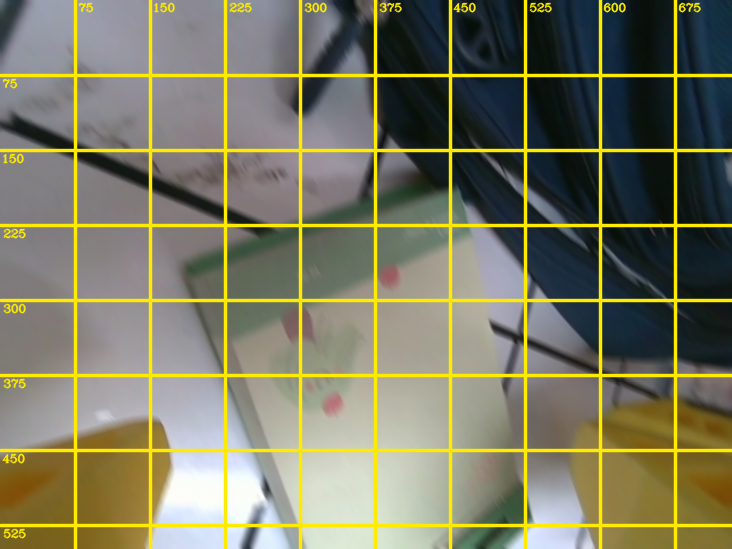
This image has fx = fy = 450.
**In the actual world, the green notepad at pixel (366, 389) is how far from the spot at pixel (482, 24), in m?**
0.111 meters

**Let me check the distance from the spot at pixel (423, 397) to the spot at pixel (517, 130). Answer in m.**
0.097 meters

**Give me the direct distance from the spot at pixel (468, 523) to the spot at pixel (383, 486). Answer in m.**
0.050 meters

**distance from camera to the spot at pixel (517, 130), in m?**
0.157 meters

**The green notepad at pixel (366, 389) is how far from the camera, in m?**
0.139 meters

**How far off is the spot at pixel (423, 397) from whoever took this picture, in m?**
0.152 meters

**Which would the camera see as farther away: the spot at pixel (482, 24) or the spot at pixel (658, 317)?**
the spot at pixel (658, 317)

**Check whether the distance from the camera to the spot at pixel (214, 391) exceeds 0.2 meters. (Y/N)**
N

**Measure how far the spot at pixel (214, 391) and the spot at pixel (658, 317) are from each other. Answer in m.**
0.169 meters

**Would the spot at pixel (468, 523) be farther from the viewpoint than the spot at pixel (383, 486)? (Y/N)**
Y

